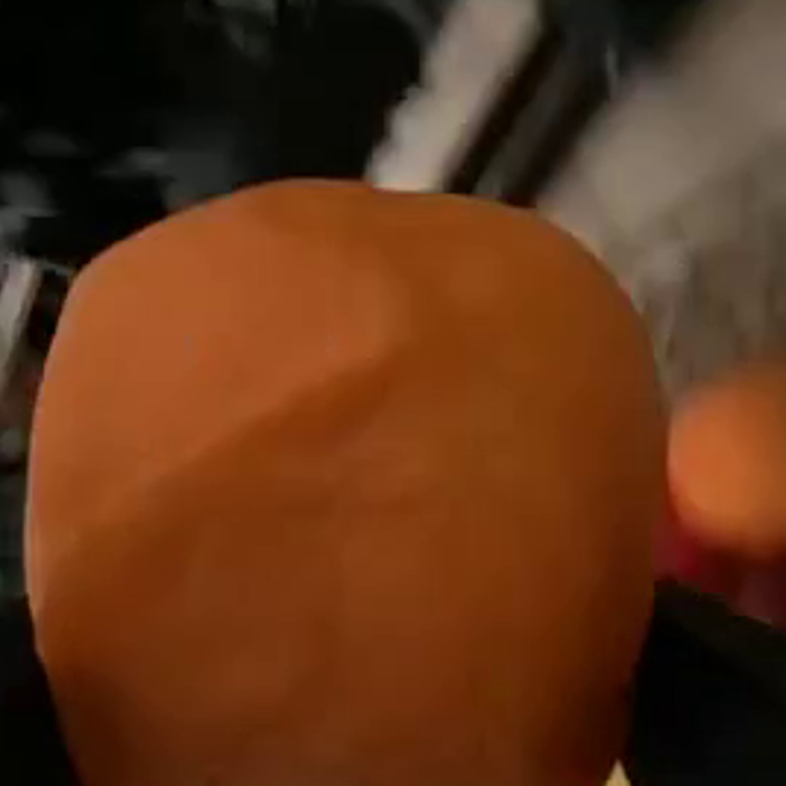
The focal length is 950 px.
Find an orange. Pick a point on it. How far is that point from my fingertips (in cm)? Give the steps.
Where the fingertips would meet: at (372, 614), depth ~ 11.0 cm
Orange: at (344, 535), depth ~ 7.8 cm
Ahead = object depth - fingertip depth = 7.8 - 11.0 = -3.2 cm
Right of the fingertips ~ -0.5 cm
Down from the fingertips ~ -1.2 cm
Distance = sqrt(ahead**2 + right**2 + down**2) = sqrt((-3.2)**2 + (-0.5)**2 + (-1.2)**2) = 3.5 cm
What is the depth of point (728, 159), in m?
0.455
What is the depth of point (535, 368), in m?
0.079
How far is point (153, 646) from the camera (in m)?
0.080
